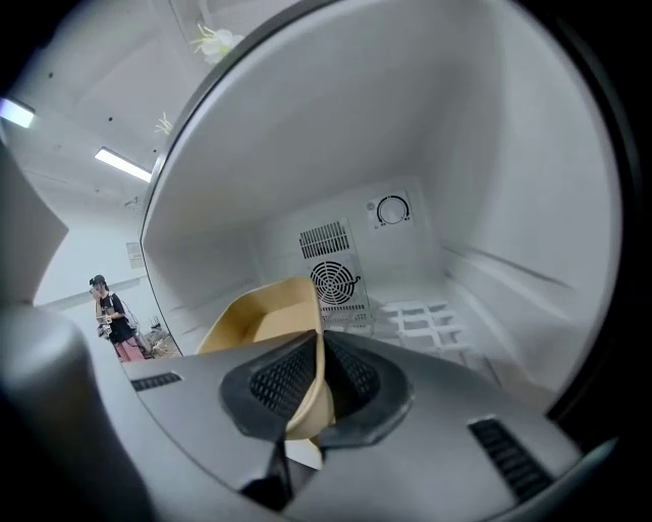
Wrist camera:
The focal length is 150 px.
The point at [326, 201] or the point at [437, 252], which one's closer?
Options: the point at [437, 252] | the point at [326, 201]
the point at [437, 252]
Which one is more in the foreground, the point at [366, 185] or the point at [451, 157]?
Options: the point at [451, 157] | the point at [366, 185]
the point at [451, 157]
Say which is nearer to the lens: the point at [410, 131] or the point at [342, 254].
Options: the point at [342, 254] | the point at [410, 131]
the point at [410, 131]
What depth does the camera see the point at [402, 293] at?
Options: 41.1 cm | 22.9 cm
22.9 cm
